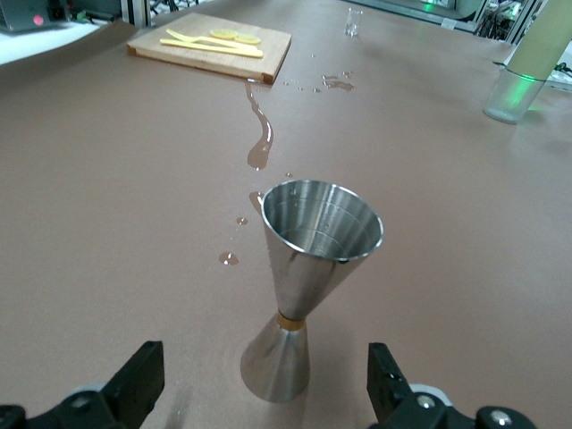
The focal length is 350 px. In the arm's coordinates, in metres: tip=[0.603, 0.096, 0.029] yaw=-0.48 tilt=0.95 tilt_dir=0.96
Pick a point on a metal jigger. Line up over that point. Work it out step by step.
Metal jigger: at (323, 230)
Going straight down, the gripper lands at: (267, 349)
Offset right in the image ≈ 0.019 m
Offset up in the image ≈ 0.031 m
Image right, in the arm's axes = (cos(yaw), sin(yaw)) = (cos(-0.48), sin(-0.48)) = (0.887, -0.462)
Image up, in the arm's axes = (-sin(yaw), cos(yaw)) = (0.462, 0.887)
Move = offset right * image right + offset up * image up = 0.019 * (0.887, -0.462) + 0.031 * (0.462, 0.887) = (0.031, 0.019) m
Target = tip + move = (0.603, 0.096) + (0.031, 0.019) = (0.634, 0.115) m
Distance to move = sqrt(0.031^2 + 0.019^2) = 0.036 m
Already lined up (within 0.02 m)? 0.036 >= 0.02, so no
